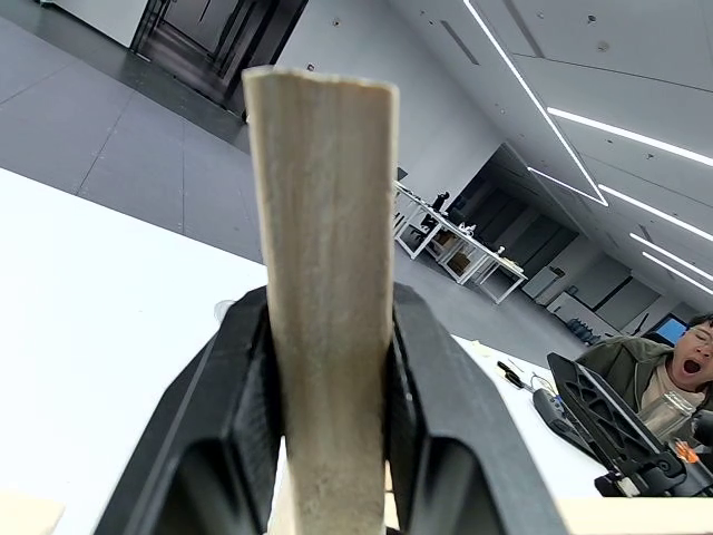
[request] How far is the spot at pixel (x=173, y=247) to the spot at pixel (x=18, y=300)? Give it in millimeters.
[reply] 172 mm
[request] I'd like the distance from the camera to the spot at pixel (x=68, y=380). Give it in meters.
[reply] 0.219 m
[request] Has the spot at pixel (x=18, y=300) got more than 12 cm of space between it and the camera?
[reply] yes
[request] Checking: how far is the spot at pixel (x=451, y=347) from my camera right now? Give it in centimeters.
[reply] 6.3 cm
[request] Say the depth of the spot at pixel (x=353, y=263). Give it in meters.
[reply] 0.061 m
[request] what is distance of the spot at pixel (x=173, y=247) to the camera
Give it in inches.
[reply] 15.8 in
